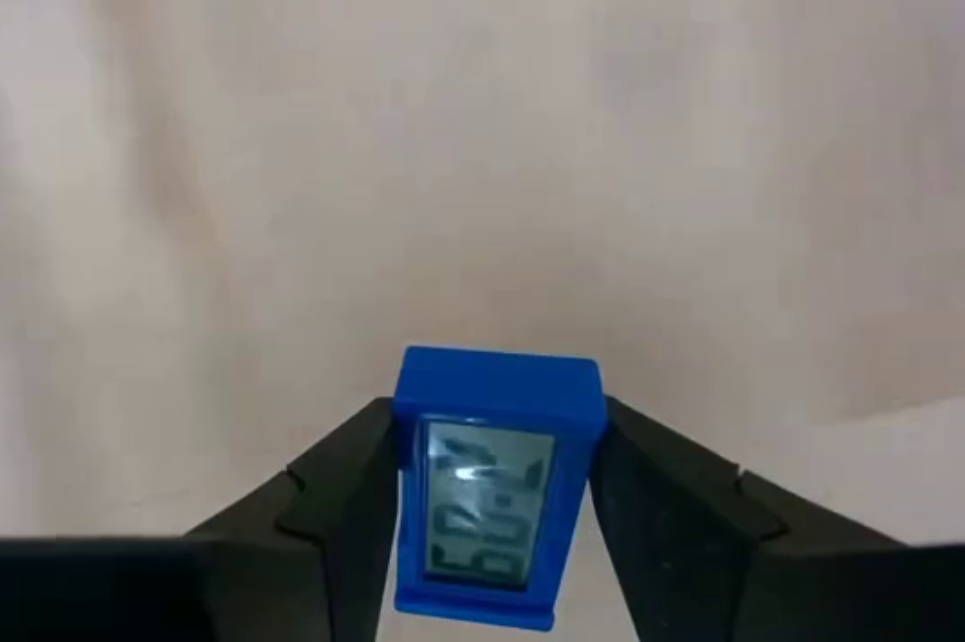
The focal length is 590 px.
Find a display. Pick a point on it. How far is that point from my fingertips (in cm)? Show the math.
Where the fingertips would meet: pixel (489, 419), depth: about 10.9 cm
Display: pixel (489, 467), depth: about 9.8 cm
Ahead = object depth - fingertip depth = 9.8 - 10.9 = -1.1 cm
Right of the fingertips: about -0.1 cm
Down from the fingertips: about 0.6 cm
Straight-line distance = sqrt(ahead^2 + right^2 + down^2) = sqrt((-1.1)^2 + (-0.1)^2 + 0.6^2) = 1.3 cm
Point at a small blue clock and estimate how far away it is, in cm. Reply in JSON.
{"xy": [500, 413], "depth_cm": 9.3}
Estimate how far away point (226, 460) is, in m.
0.158
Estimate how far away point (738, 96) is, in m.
0.135
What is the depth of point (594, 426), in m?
0.092
